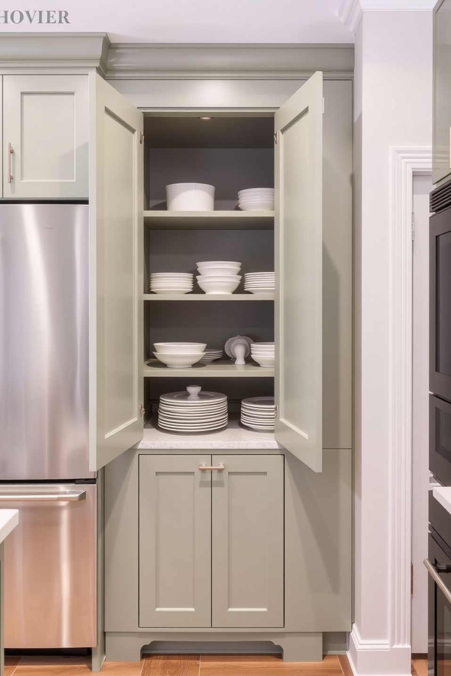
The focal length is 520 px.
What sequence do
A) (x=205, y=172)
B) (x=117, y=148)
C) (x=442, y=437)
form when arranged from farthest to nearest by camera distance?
(x=205, y=172) → (x=117, y=148) → (x=442, y=437)

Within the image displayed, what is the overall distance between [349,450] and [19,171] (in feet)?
5.61

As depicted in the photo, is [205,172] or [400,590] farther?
[205,172]

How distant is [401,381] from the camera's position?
2030 mm

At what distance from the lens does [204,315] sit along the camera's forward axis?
8.76 feet

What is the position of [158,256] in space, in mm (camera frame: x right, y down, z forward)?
(-341, -415, 2658)

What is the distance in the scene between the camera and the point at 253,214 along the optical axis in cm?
219

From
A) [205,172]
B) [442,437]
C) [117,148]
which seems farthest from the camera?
[205,172]

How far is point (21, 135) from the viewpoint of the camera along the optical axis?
2027mm

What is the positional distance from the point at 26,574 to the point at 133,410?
0.76 m

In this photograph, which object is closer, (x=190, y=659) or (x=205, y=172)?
(x=190, y=659)

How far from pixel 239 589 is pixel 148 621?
391mm

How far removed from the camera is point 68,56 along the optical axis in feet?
6.68

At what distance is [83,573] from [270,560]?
74 cm

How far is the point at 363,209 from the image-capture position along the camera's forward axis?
201 centimetres

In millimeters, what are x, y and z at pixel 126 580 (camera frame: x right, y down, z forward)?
(-404, 986, 2128)

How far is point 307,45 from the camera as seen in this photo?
212 cm

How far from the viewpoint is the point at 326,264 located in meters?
2.13

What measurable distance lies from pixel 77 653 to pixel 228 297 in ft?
5.33

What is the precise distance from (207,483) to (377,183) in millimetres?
1353

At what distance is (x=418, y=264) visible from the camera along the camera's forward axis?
2064mm

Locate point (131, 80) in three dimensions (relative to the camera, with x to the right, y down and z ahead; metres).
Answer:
(-0.38, -1.05, 2.13)

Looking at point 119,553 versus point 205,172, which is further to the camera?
point 205,172
